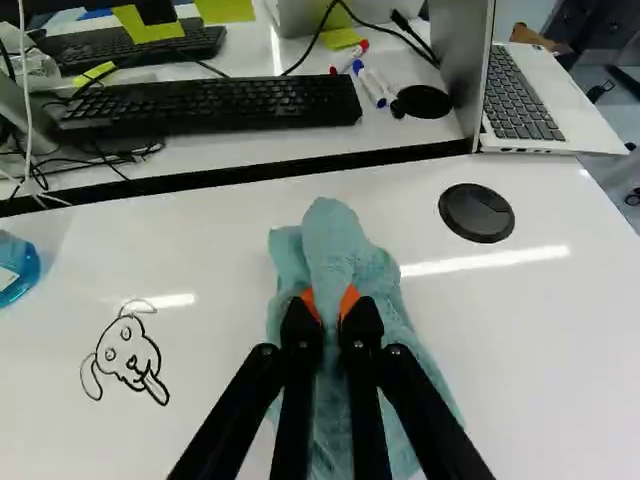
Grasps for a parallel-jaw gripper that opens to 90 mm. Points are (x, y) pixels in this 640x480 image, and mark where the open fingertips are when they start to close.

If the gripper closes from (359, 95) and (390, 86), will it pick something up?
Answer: Yes

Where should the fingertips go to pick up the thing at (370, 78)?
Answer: [[360, 96], [396, 93]]

